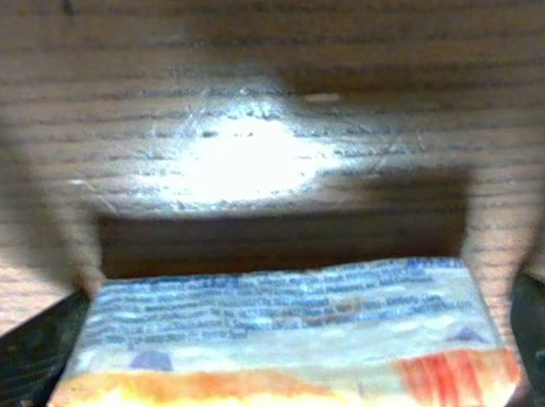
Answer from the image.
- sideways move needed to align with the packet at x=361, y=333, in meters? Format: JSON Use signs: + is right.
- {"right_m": 0.012}
